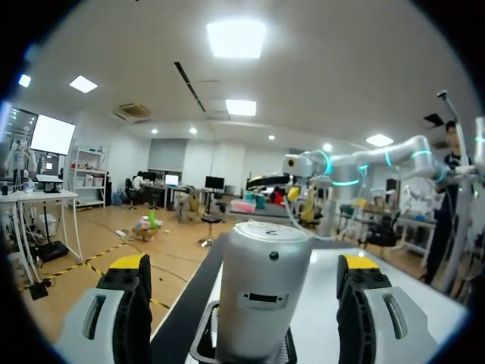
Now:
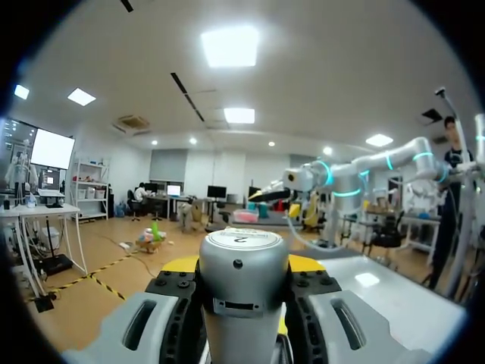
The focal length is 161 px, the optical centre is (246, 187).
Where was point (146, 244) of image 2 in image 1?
[142, 232]
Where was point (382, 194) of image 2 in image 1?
[379, 194]
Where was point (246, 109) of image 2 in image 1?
[248, 101]
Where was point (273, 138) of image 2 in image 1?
[274, 131]
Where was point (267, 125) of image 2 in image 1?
[267, 118]
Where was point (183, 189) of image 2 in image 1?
[180, 178]
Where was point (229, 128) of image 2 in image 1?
[230, 119]
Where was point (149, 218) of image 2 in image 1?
[146, 206]
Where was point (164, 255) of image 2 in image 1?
[159, 244]
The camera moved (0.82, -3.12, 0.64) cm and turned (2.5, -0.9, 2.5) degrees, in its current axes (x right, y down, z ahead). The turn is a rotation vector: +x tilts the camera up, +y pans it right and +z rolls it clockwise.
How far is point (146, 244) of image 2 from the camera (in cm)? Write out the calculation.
Match in image 1: (142, 232)
Lens distortion: too large to triangulate
Estimated depth ~ 191.5 cm
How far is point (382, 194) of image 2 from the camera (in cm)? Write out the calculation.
Match in image 1: (379, 194)
Lens distortion: too large to triangulate
Estimated depth ~ 353.3 cm
